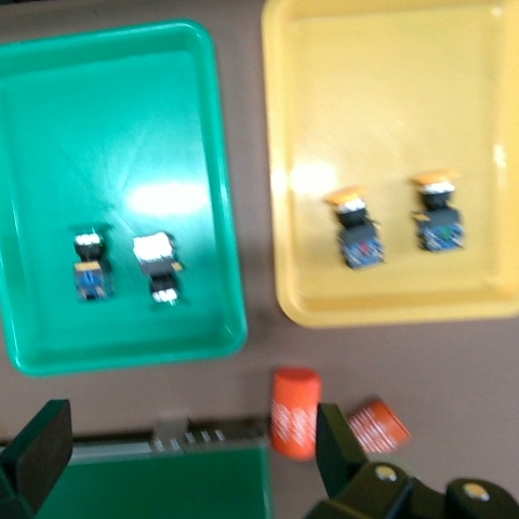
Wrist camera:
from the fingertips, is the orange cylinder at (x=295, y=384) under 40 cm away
Yes.
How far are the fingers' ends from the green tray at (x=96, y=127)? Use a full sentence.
The Euclidean distance from the gripper fingertips to the green tray at (x=96, y=127) is 35.8 cm.
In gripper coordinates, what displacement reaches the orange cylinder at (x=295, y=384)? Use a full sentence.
In the gripper frame, the offset from the fingertips to the orange cylinder at (x=295, y=384) is 8.5 cm to the right, 9.7 cm down and 25.5 cm forward.
